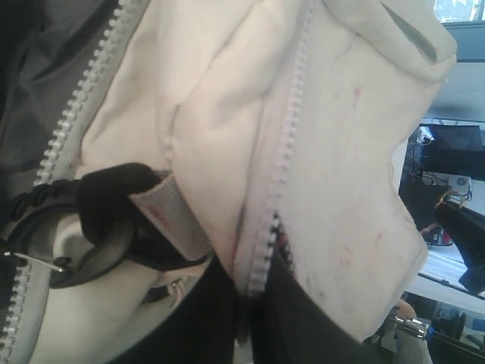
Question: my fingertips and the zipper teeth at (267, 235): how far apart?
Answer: 3 cm

